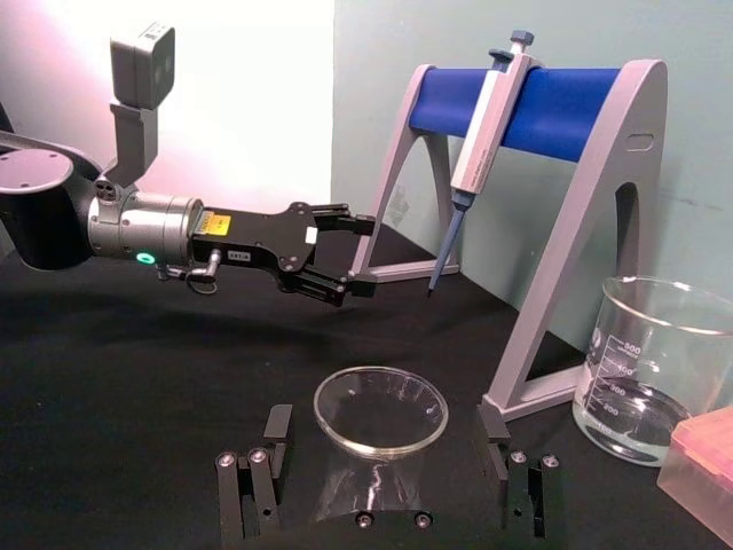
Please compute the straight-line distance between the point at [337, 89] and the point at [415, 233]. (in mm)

Around 433 mm.

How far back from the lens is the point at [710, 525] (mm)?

About 281 mm from the camera.

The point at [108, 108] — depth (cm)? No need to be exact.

Maybe 90 cm.

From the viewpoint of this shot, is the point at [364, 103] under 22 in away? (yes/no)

No.

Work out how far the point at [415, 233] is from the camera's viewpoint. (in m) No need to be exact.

Estimated at 0.78 m.

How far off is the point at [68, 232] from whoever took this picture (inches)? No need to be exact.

Close to 13 in.

